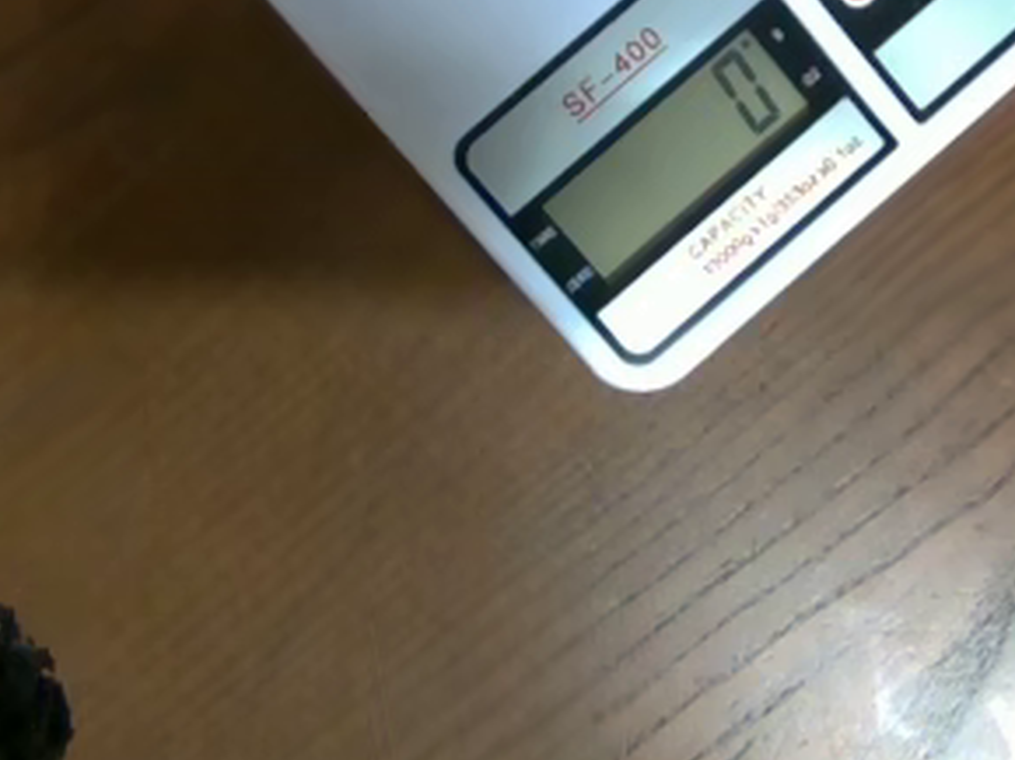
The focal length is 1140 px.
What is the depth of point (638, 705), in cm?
23.5
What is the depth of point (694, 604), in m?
0.235
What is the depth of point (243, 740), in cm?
23.3
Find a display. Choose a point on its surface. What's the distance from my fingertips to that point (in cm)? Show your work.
Where the fingertips would meet: at (589, 697), depth ≈ 9.5 cm
Display: at (726, 113), depth ≈ 21.7 cm
Ahead = object depth - fingertip depth = 21.7 - 9.5 = 12.2 cm
Right of the fingertips ≈ 2.5 cm
Down from the fingertips ≈ -6.8 cm
Distance = √(ahead² + right² + down²) = √(12.2² + 2.5² + (-6.8)²) = 14.2 cm
